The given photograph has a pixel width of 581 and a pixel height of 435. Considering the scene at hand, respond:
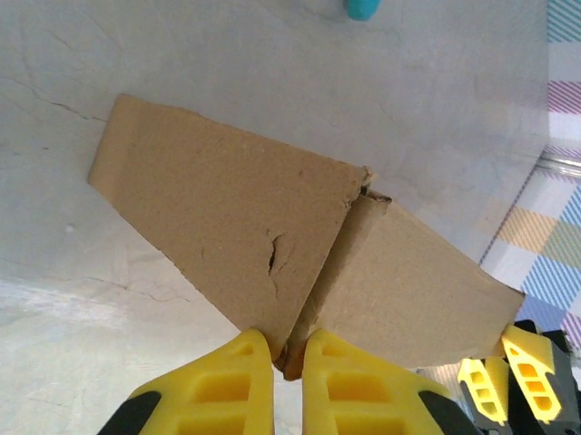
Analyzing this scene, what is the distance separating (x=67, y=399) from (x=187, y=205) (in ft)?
0.626

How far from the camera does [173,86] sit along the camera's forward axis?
20.0 centimetres

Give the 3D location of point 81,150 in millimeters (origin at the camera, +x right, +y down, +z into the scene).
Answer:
(-105, -35, 181)

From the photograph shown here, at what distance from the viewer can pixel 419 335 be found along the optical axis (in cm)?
15.4

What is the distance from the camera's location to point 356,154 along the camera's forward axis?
33.2 centimetres

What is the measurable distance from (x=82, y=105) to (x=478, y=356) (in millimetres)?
290

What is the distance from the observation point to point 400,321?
134mm

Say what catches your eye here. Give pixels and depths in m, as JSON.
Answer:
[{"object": "short tear", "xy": [272, 254], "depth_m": 0.096}]

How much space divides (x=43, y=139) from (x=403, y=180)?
0.346 m

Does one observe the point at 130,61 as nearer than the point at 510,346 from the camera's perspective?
Yes

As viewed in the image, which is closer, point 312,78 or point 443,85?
point 312,78

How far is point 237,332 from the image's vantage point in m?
0.313

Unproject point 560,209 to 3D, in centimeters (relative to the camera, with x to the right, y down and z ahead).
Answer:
(59.5, -1.9, 76.3)

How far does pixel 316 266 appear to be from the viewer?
0.087 meters

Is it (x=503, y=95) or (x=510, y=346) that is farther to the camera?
(x=503, y=95)

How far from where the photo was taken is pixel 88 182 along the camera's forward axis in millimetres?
188

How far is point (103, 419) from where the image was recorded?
0.252 meters

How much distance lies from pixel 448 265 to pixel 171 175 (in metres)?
0.116
